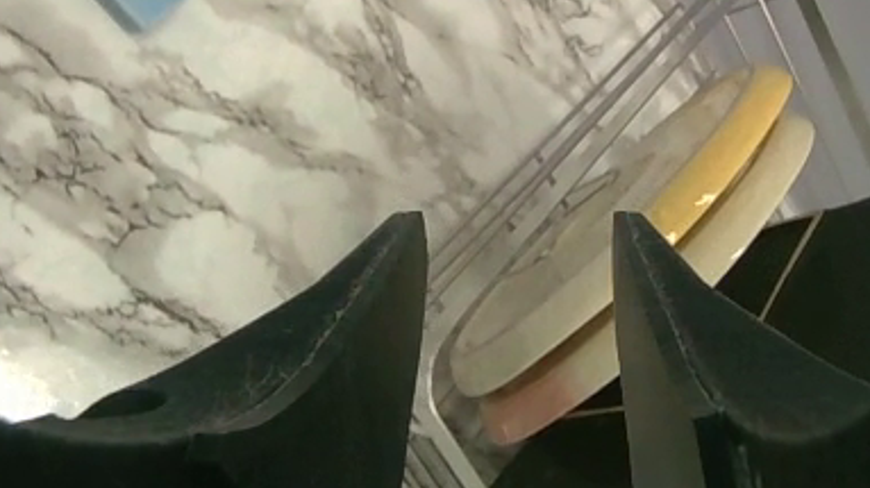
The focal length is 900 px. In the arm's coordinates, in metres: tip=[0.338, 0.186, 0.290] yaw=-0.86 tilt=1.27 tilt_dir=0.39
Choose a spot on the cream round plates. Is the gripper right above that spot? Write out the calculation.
Cream round plates: pixel (707, 153)
Where the gripper would land: (24, 302)
Error right in the image ~ 0.171 m
Error up in the image ~ 0.052 m
Image right, in the arm's axes = (cos(yaw), sin(yaw)) = (cos(-0.86), sin(-0.86)) = (0.652, -0.758)
Image up, in the arm's axes = (-sin(yaw), cos(yaw)) = (0.758, 0.652)
Move = error right * image right + error up * image up = 0.171 * (0.652, -0.758) + 0.052 * (0.758, 0.652) = (0.151, -0.096) m
Goal = tip + move = (0.338, 0.186) + (0.151, -0.096) = (0.489, 0.090) m
Length of the move = sqrt(0.151**2 + (-0.096)**2) = 0.179 m
Lined up (within 0.02 m)? 0.179 >= 0.02, so no
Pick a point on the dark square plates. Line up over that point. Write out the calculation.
Dark square plates: pixel (855, 248)
Where the gripper would land: (24, 302)
Error right in the image ~ 0.270 m
Error up in the image ~ 0.024 m
Image right, in the arm's axes = (cos(yaw), sin(yaw)) = (cos(-0.86), sin(-0.86)) = (0.652, -0.758)
Image up, in the arm's axes = (-sin(yaw), cos(yaw)) = (0.758, 0.652)
Move = error right * image right + error up * image up = 0.270 * (0.652, -0.758) + 0.024 * (0.758, 0.652) = (0.194, -0.189) m
Goal = tip + move = (0.338, 0.186) + (0.194, -0.189) = (0.532, -0.003) m
Length of the move = sqrt(0.194**2 + (-0.189)**2) = 0.271 m
Lined up already (within 0.02 m)? 0.271 >= 0.02, so no
